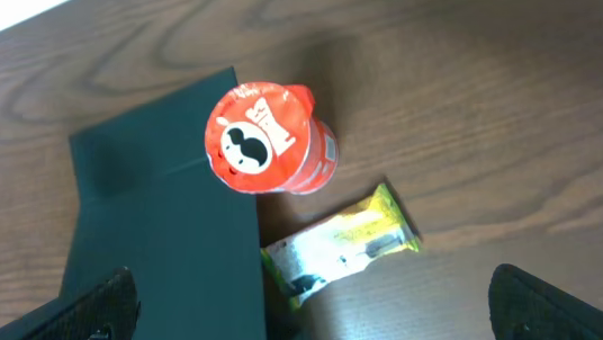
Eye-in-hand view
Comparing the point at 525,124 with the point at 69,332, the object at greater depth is the point at 525,124.
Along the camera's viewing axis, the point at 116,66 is 0.383 meters out.
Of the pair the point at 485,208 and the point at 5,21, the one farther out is the point at 5,21.
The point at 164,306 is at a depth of 0.283 meters.
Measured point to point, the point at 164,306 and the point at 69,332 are 0.229 meters apart.
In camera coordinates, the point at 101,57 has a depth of 0.390 meters.
